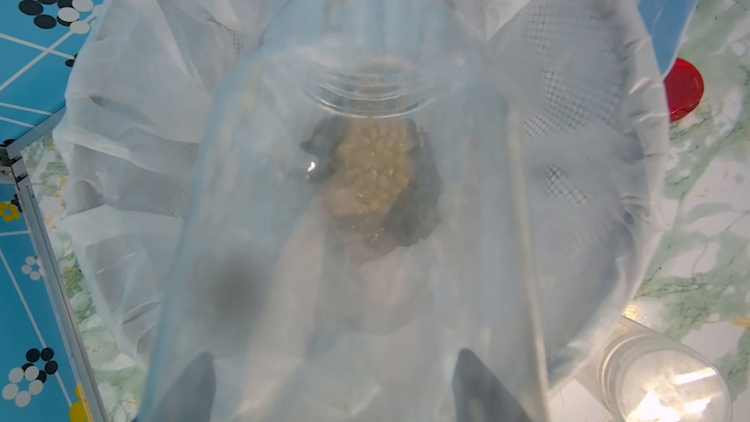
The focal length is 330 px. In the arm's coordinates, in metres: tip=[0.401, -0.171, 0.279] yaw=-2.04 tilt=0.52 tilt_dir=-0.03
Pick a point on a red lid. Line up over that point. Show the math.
Red lid: at (682, 81)
Going straight down, the gripper lands at: (386, 228)
Offset right in the picture: about 0.249 m
Offset up in the picture: about 0.125 m
Picture right, in the arm's axes = (cos(yaw), sin(yaw)) = (cos(-2.04), sin(-2.04)) = (-0.452, -0.892)
Picture up, in the arm's axes = (-sin(yaw), cos(yaw)) = (0.892, -0.452)
Move = offset right * picture right + offset up * picture up = 0.249 * (-0.452, -0.892) + 0.125 * (0.892, -0.452) = (-0.001, -0.279) m
New position = tip + move = (0.401, -0.171) + (-0.001, -0.279) = (0.400, -0.450) m
Distance to move = sqrt((-0.001)^2 + (-0.279)^2) = 0.279 m
Already lined up (within 0.02 m)? 0.279 >= 0.02, so no
